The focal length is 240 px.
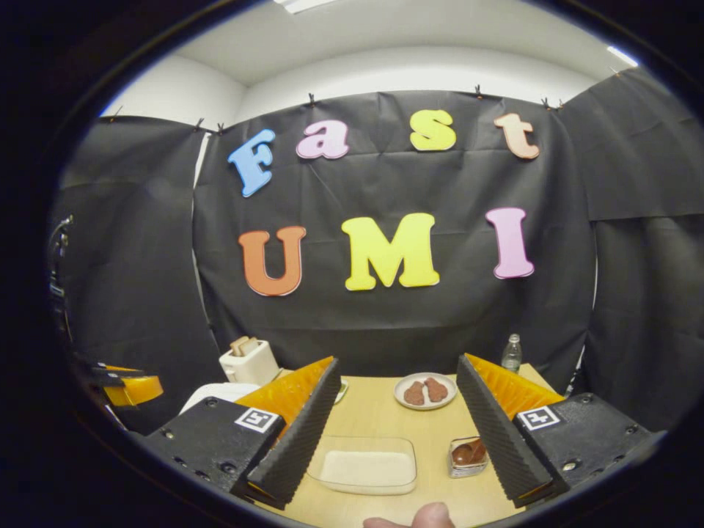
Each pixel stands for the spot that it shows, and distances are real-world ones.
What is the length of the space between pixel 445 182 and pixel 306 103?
865 millimetres

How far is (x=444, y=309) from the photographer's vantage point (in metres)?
0.834

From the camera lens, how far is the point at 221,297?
3.108 feet

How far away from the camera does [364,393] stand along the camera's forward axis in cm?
69.4

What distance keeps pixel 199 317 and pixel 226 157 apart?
807 mm

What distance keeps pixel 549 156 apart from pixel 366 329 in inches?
48.96

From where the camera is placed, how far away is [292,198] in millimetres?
946

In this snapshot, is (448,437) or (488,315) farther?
(488,315)

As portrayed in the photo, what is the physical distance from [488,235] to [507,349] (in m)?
0.503

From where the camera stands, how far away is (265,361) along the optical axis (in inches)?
30.73

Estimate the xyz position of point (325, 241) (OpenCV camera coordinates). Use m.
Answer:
(-0.105, -0.100, 0.935)

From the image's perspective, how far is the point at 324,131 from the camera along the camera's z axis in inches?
37.43

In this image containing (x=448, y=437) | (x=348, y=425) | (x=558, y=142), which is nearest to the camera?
(x=448, y=437)

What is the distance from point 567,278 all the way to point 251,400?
1.129m

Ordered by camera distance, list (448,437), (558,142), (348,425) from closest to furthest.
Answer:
1. (448,437)
2. (348,425)
3. (558,142)

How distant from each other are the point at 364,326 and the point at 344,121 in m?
1.049

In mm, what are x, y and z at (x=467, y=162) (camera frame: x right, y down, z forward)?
(478, -510, 848)

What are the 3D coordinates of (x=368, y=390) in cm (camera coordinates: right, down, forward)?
(3.7, 49.4, 71.0)

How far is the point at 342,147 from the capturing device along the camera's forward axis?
3.052ft

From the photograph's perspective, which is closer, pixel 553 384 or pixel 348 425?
pixel 348 425

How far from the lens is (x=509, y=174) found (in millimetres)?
791

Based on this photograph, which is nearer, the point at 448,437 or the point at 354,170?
the point at 448,437

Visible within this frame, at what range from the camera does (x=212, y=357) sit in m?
0.822
